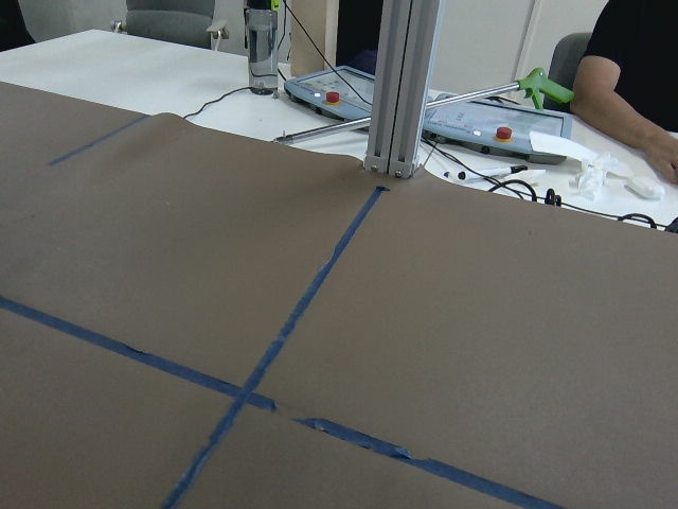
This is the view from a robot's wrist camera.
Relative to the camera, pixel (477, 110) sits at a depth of 1061 mm.
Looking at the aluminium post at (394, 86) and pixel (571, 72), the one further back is pixel (571, 72).
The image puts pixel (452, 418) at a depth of 354 mm.
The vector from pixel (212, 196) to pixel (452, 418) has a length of 373 mm.
